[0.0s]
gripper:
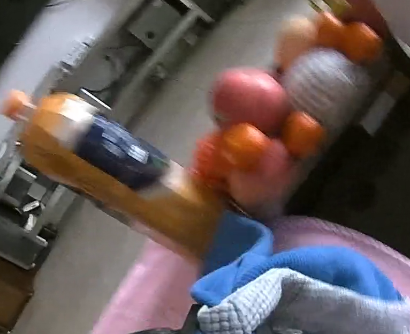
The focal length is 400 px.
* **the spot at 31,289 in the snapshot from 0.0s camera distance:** 2.20 m
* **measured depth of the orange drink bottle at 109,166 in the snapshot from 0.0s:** 0.39 m
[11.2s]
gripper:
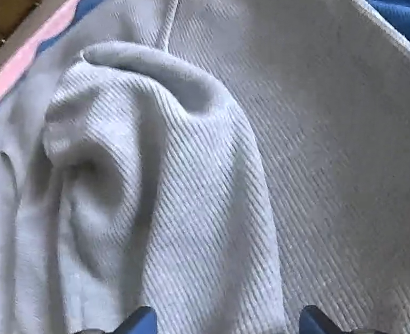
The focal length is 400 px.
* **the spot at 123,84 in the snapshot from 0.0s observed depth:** 2.26 m
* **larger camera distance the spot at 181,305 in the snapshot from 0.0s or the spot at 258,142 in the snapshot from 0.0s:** the spot at 181,305 in the snapshot from 0.0s
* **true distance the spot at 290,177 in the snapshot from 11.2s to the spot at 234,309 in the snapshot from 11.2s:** 0.07 m
